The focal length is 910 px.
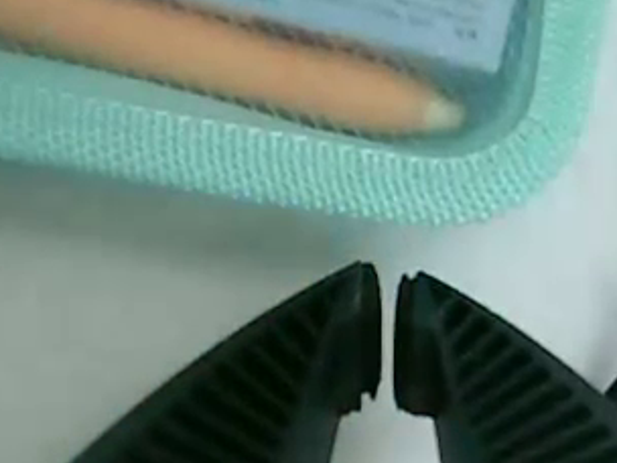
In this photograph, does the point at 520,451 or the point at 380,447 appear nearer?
the point at 520,451

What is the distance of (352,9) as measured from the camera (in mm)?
163

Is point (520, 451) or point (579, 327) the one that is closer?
point (520, 451)

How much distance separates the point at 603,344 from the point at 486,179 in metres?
0.054

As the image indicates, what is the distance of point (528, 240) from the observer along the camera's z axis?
17.9cm

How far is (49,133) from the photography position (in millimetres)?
147

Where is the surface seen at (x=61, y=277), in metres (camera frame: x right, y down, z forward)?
(-0.045, 0.008, 0.179)

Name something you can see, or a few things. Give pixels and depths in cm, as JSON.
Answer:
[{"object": "pouch", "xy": [183, 126], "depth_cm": 14.6}, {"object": "orange pencil", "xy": [143, 45], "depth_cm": 16.2}]

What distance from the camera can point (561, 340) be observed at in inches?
7.06

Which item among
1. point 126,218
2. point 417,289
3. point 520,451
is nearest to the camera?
point 520,451

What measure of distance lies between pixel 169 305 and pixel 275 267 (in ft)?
0.068

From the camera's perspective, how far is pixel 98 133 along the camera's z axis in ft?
0.480

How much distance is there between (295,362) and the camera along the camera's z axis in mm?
118

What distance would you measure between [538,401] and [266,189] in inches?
2.28

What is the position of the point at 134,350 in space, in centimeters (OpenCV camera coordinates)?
(-3.1, 2.2, 17.7)

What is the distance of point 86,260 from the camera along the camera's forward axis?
0.588 feet

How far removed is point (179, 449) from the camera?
0.332 ft

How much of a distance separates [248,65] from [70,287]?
0.054 meters
